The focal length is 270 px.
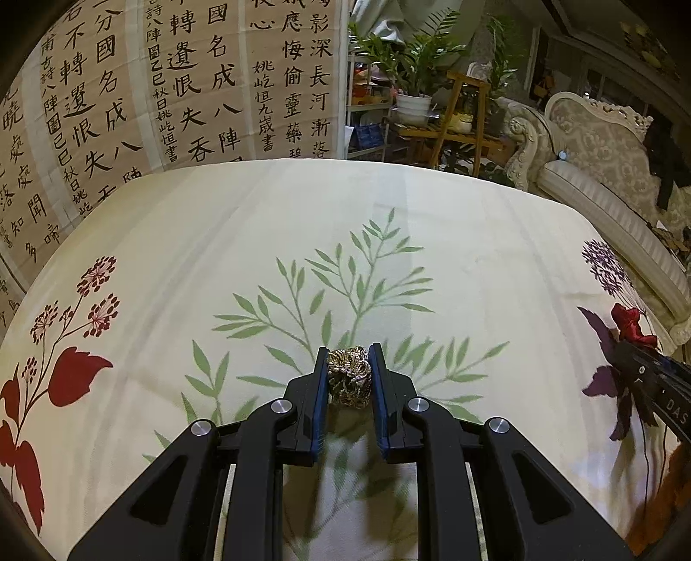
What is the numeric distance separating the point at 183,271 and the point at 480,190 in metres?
0.324

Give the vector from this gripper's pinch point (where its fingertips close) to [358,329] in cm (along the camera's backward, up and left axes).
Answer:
(-1.8, 1.2, -0.6)

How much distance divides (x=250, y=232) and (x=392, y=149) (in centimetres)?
132.1

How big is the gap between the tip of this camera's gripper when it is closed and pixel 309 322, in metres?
0.034

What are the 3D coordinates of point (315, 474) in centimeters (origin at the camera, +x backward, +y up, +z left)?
(-9.6, -8.2, 1.5)

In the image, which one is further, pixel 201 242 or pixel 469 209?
pixel 469 209

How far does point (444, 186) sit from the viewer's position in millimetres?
274

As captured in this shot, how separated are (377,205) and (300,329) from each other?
0.479 ft

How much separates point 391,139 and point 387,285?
4.376ft

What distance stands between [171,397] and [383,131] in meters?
1.416

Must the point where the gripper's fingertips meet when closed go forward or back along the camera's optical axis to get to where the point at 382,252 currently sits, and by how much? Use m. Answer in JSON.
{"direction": "forward", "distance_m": 0.063}

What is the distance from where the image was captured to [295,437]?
6.7 centimetres

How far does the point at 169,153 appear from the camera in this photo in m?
0.534

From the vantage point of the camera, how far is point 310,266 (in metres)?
0.181

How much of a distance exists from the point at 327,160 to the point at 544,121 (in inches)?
58.78

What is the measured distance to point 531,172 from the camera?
114.0 centimetres

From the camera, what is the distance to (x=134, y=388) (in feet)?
0.360

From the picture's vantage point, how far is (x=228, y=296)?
160mm

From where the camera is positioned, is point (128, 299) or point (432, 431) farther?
point (128, 299)

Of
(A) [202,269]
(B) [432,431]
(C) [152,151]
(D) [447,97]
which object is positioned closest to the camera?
(B) [432,431]

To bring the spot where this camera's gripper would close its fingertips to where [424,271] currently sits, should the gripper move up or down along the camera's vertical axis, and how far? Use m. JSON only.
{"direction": "up", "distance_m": 0.048}

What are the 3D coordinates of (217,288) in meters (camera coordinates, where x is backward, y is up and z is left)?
(-0.163, 0.001, 0.088)

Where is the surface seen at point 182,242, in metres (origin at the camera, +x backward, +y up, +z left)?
(-0.195, 0.041, 0.144)

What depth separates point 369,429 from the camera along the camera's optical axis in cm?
11.1

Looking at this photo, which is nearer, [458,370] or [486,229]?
[458,370]

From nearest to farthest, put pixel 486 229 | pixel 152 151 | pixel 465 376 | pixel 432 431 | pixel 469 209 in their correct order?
pixel 432 431, pixel 465 376, pixel 486 229, pixel 469 209, pixel 152 151

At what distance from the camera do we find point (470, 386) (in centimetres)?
12.6
